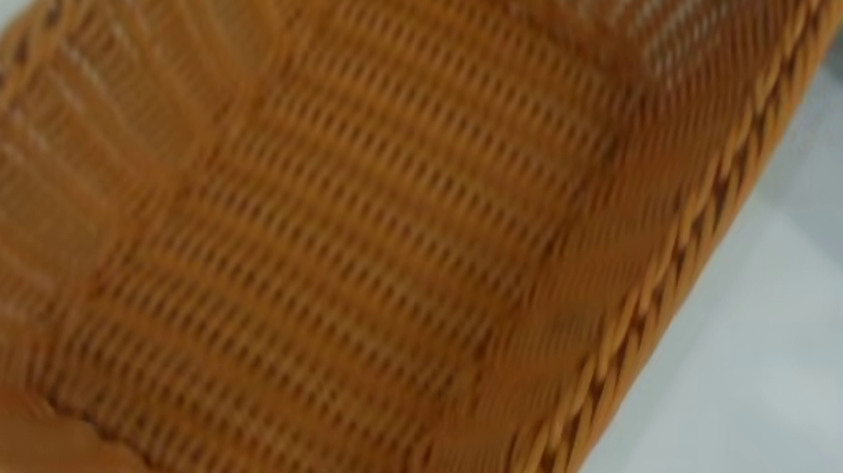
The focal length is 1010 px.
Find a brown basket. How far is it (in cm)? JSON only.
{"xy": [294, 249], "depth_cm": 40.9}
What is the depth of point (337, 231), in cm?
41.3
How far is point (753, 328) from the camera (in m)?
0.426
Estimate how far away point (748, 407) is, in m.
0.415
